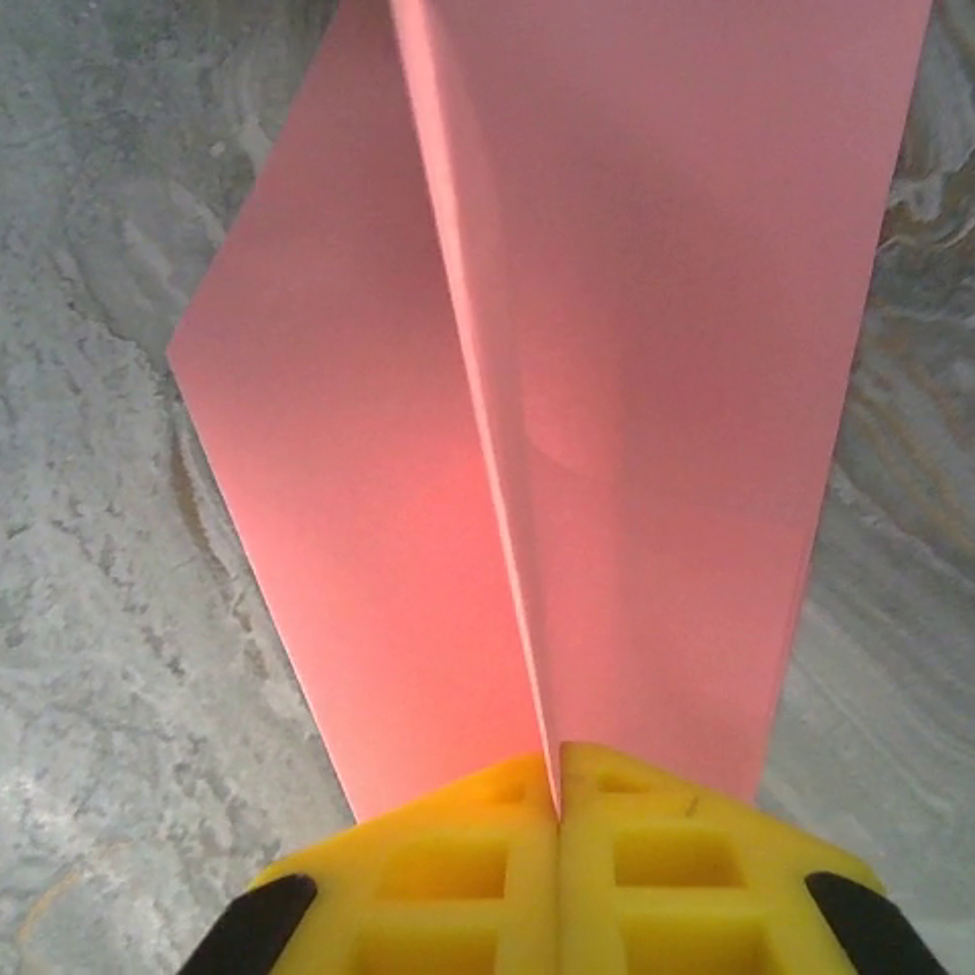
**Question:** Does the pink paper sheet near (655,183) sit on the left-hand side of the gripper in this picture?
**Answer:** no

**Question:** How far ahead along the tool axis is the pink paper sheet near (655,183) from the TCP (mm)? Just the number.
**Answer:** 63

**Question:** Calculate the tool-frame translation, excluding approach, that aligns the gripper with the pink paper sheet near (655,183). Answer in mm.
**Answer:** right by 15; up by 62

